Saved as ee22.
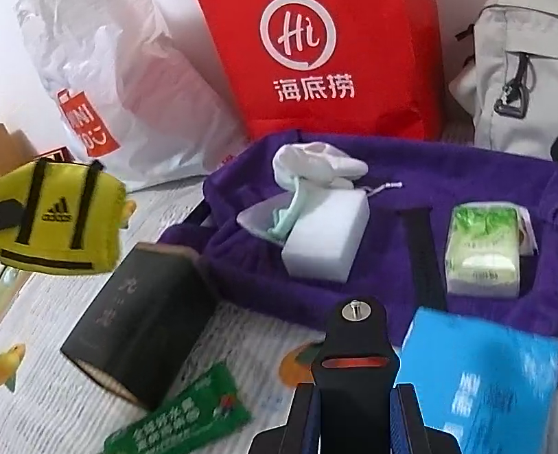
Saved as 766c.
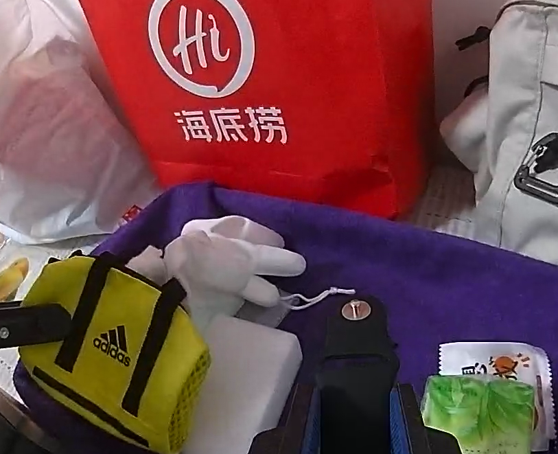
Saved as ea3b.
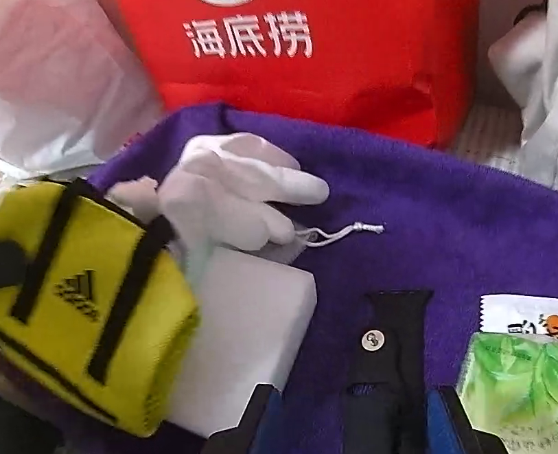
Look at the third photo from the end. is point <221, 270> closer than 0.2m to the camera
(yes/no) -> no
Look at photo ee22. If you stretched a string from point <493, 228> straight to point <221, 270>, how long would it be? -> Around 0.217m, point to point.
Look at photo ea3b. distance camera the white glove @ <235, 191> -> Maybe 0.203m.
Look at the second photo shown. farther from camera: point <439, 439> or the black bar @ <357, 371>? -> The black bar @ <357, 371> lies farther out.
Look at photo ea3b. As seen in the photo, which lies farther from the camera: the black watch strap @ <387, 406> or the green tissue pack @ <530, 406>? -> Farther: the black watch strap
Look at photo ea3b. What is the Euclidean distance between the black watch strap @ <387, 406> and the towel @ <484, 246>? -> They're about 0.097m apart.
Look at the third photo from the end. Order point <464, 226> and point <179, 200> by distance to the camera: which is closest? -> point <464, 226>
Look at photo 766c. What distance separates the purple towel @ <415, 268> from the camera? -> Close to 0.248m.
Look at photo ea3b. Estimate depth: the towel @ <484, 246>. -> The depth is 0.197m.
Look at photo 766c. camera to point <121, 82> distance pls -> I'd say 0.311m.
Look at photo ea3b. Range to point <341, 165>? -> About 0.242m.
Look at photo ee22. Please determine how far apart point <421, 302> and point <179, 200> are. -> That's roughly 0.337m.
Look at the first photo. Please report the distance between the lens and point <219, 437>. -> That's 0.265m.
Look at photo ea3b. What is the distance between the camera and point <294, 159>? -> Looks like 0.259m.
